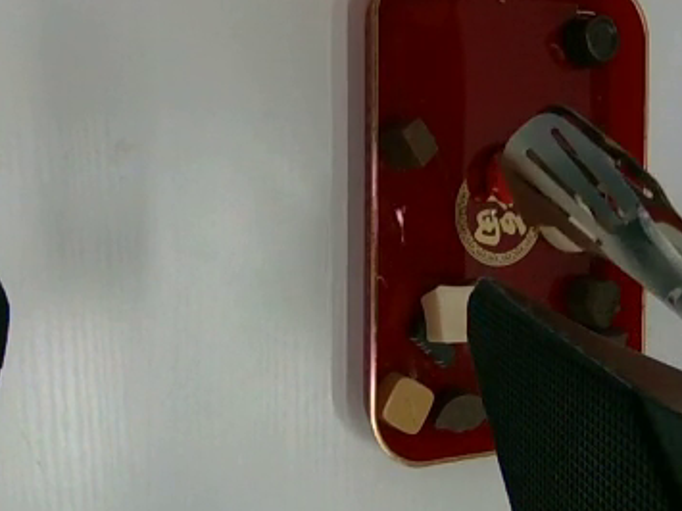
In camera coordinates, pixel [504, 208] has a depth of 39.8 cm.
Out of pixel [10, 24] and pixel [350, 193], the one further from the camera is pixel [350, 193].
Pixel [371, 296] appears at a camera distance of 35.9 cm.
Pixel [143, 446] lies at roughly 32.5 cm from the camera.
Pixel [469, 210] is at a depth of 39.0 cm.
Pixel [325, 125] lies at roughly 35.2 cm from the camera.
